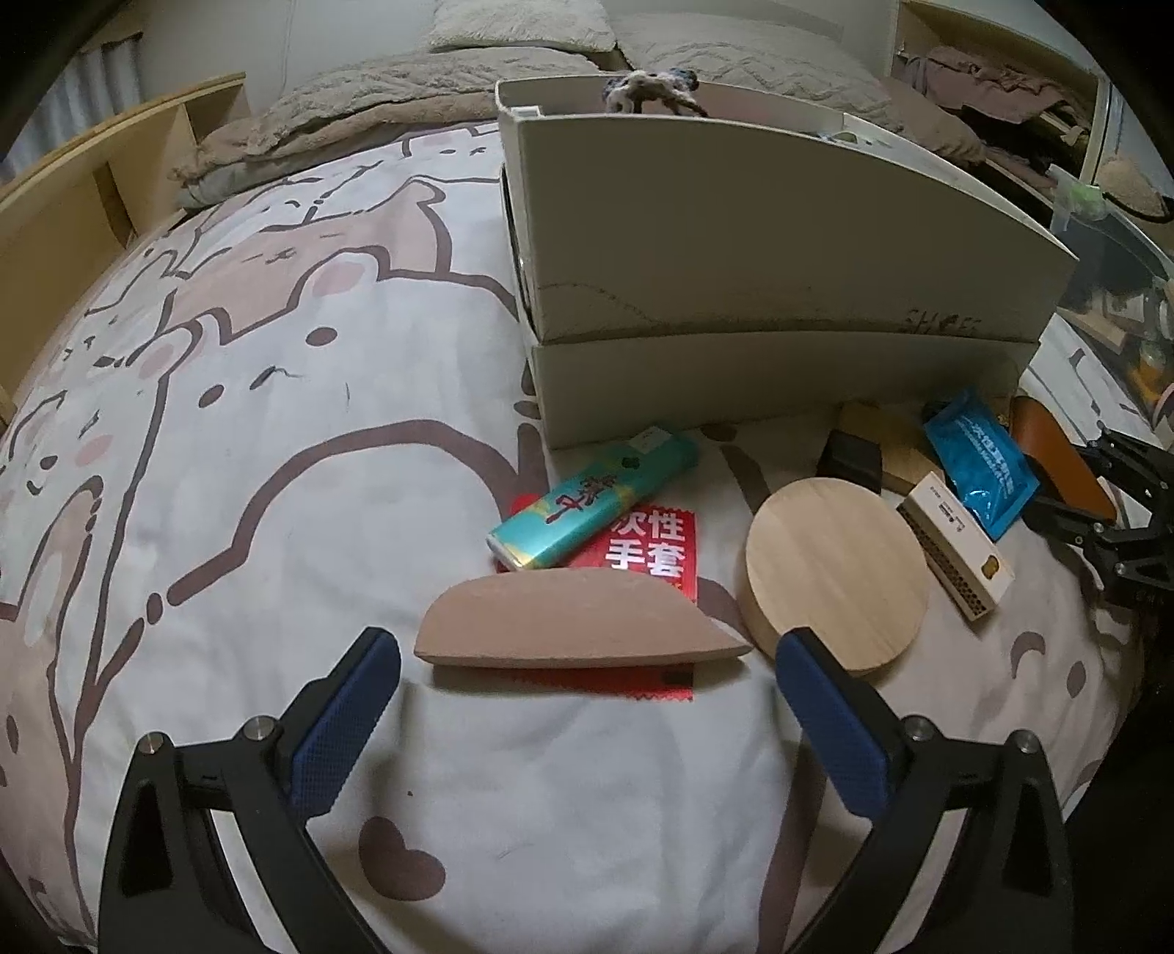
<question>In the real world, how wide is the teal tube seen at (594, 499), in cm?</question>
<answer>The estimated width of the teal tube seen at (594, 499) is 2.0 centimeters.</answer>
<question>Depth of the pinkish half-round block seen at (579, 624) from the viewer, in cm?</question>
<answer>The pinkish half-round block seen at (579, 624) sits 10.7 centimeters from the camera.</answer>
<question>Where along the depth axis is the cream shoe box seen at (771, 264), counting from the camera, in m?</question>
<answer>Along the camera's viewing axis, the cream shoe box seen at (771, 264) is 0.117 meters out.</answer>
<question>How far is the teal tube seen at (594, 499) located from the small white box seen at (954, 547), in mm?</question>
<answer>In the real scene, the teal tube seen at (594, 499) and the small white box seen at (954, 547) are separated by 128 millimeters, point to point.</answer>
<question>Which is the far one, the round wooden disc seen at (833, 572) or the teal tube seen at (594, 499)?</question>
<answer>Comparing the round wooden disc seen at (833, 572) with the teal tube seen at (594, 499), the object at greater depth is the teal tube.</answer>
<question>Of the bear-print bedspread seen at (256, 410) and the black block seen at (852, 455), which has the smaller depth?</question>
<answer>Comparing how far the bear-print bedspread seen at (256, 410) and the black block seen at (852, 455) are from the camera, the nearer is the black block.</answer>
